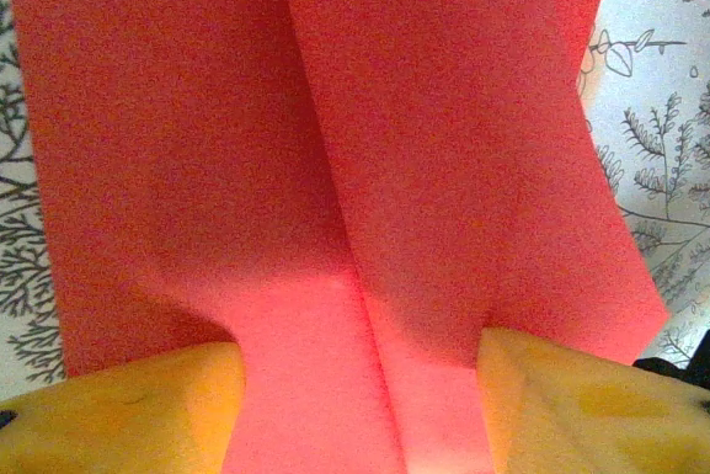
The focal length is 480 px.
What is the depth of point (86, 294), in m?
0.07
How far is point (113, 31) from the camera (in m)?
0.06
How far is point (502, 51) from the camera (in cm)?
8.2
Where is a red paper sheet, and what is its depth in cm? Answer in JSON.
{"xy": [193, 218], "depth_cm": 7.5}
